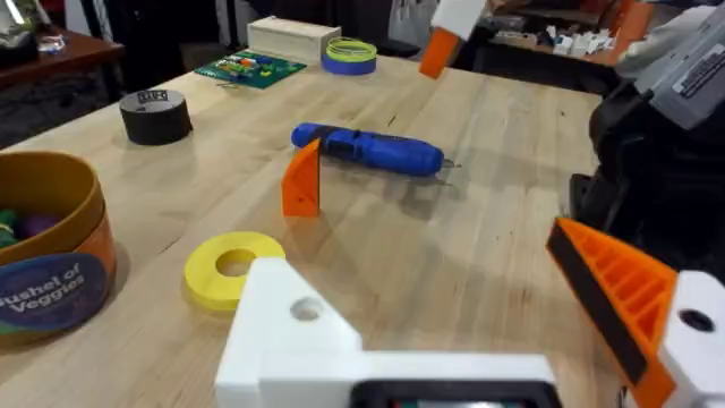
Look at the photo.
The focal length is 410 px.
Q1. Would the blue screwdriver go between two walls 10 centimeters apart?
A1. yes

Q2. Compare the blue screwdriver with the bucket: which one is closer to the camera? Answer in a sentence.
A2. Measured from the camera, the closer of the blue screwdriver and the bucket is the bucket.

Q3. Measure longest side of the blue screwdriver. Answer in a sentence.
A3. End to end, the blue screwdriver spans about 20.7 centimeters.

